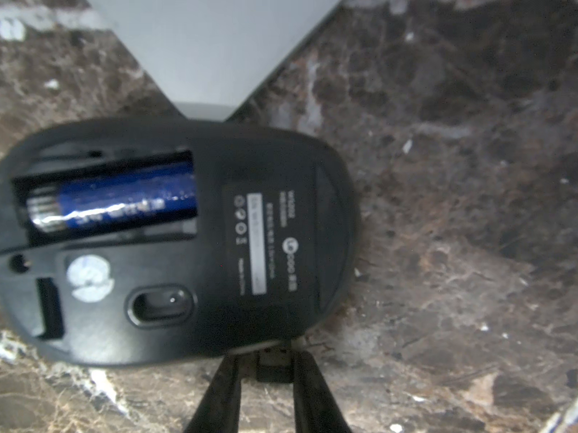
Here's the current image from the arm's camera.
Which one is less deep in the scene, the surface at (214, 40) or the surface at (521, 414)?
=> the surface at (214, 40)
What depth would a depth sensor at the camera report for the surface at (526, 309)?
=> 9.6cm
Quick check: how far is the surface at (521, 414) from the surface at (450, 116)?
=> 11.5cm
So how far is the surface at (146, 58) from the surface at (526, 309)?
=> 15.0cm
